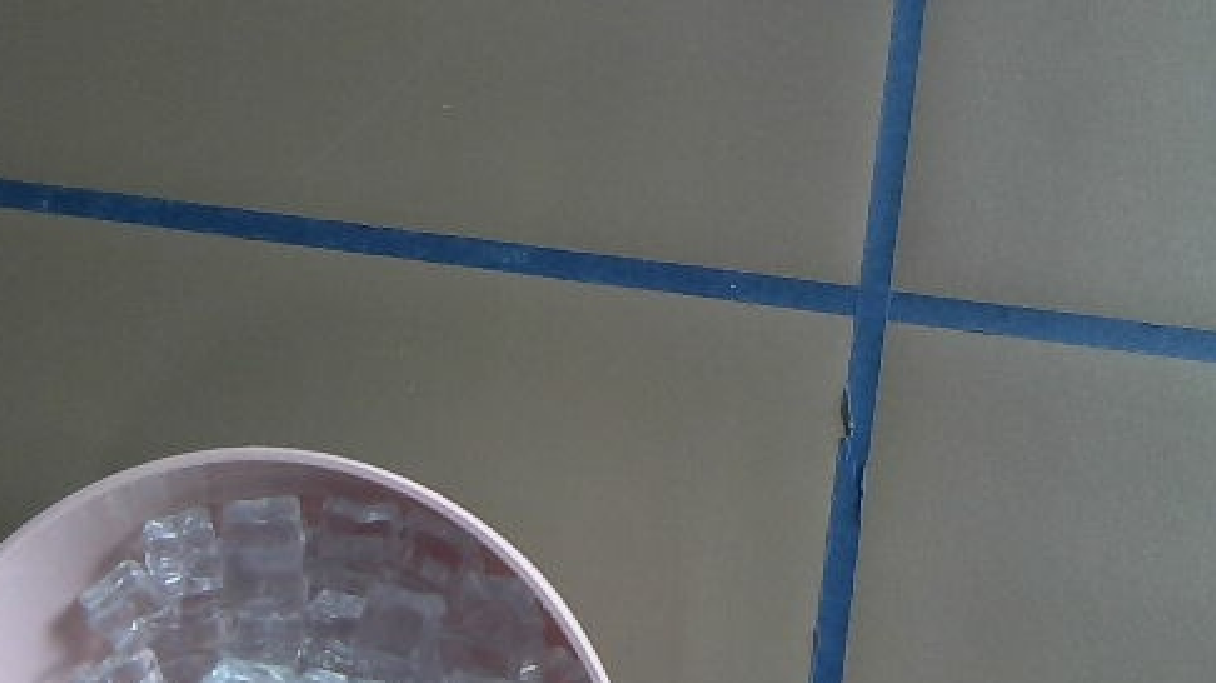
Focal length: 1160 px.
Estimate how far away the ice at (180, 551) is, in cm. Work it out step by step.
Actual size: about 2.4 cm
Endpoints: (171, 515), (191, 593)
Size in the image = sqrt((191 - 171)^2 + (593 - 515)^2) = 81 px
Distance = focal length * actual size / size in the image = 1160 * 2.4 / 81 = 34.4 cm
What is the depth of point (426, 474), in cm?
38.8
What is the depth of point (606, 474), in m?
0.384
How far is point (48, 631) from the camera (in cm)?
33.4
